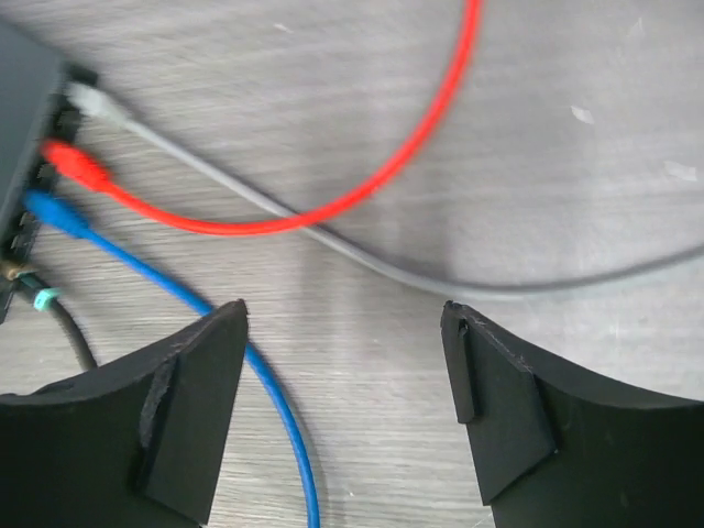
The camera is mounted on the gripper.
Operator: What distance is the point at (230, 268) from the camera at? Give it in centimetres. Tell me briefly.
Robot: Roughly 22.4 cm from the viewpoint.
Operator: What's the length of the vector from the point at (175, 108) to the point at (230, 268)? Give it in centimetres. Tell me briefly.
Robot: approx 8.7 cm
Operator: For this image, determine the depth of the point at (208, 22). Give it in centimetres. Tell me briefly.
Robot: 21.3 cm or so.
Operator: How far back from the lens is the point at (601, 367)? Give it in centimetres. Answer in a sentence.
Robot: The camera is 19.7 cm from the point at (601, 367).
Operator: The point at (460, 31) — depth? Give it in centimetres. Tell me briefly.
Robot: Somewhere near 19.3 cm.
